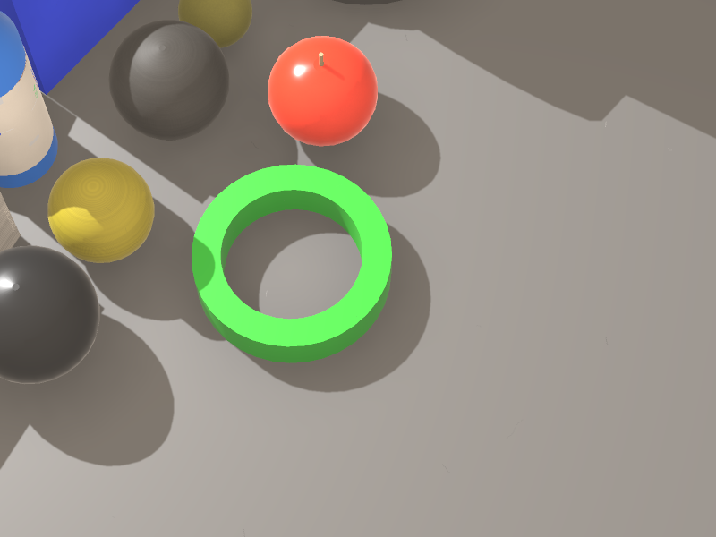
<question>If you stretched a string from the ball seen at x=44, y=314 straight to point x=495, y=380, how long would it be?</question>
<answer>24 centimeters</answer>
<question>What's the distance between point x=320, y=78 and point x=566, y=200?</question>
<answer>15 centimeters</answer>
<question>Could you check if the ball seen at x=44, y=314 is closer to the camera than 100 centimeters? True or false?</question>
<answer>true</answer>
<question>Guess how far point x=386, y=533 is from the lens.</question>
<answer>80 centimeters</answer>
